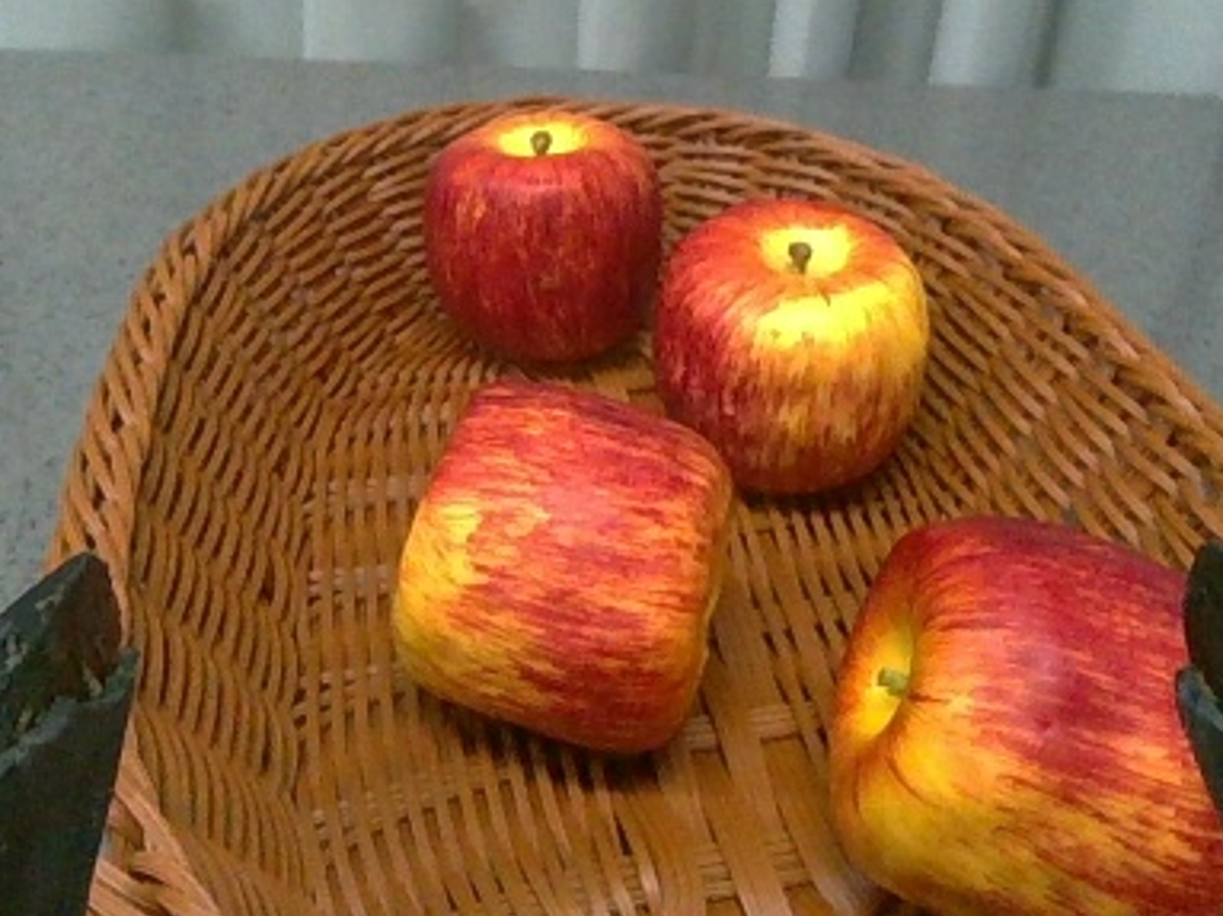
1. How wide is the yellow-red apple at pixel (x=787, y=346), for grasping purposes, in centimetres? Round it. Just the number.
7
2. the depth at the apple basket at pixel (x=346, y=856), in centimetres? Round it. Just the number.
24
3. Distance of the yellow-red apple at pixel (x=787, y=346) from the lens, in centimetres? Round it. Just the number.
30
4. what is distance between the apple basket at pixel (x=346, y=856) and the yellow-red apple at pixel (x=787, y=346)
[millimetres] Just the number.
146
